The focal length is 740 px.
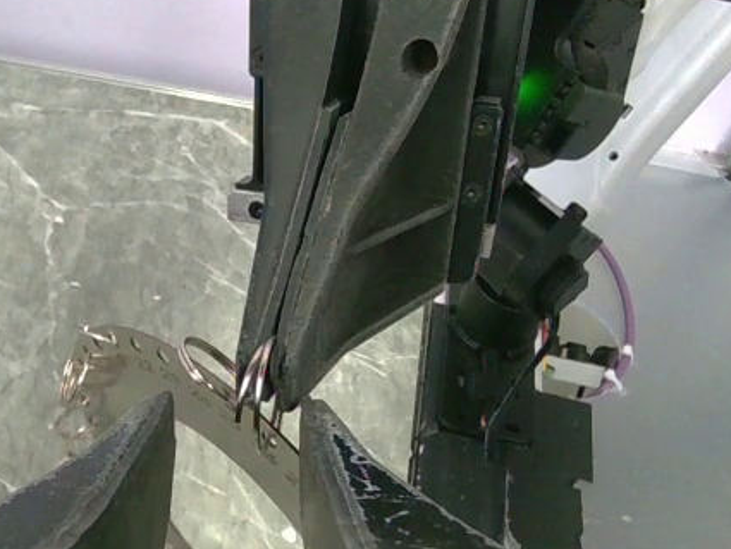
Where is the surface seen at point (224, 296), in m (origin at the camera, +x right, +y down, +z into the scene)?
(-0.114, 0.018, 0.588)

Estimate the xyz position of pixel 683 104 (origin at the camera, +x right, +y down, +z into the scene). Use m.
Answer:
(0.180, -0.097, 0.460)

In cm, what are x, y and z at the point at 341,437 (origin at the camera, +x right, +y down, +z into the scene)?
(-0.4, 2.6, 11.6)

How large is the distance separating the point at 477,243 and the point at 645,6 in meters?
0.216

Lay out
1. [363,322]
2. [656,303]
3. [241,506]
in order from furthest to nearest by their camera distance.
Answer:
[656,303] > [241,506] > [363,322]

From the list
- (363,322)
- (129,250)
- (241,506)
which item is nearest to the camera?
(363,322)

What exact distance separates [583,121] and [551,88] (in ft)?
0.072

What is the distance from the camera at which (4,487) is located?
455 millimetres

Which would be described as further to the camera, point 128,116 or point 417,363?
point 128,116

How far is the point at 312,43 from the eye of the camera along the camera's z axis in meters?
0.169

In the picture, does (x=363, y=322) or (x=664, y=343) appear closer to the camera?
(x=363, y=322)

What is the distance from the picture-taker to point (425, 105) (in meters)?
0.182

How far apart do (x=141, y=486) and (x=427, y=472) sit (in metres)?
0.437

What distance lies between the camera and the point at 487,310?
0.548 metres

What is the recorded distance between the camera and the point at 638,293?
66.4 centimetres

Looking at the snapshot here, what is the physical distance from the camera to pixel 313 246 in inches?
6.02

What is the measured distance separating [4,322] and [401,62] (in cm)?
47.5

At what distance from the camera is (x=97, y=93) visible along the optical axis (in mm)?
726

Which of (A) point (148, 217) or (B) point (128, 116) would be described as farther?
(B) point (128, 116)

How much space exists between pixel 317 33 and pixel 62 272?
47.4cm

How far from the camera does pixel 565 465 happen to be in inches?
21.16

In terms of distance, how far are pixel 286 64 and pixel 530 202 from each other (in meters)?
0.344

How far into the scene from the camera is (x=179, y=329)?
561 millimetres
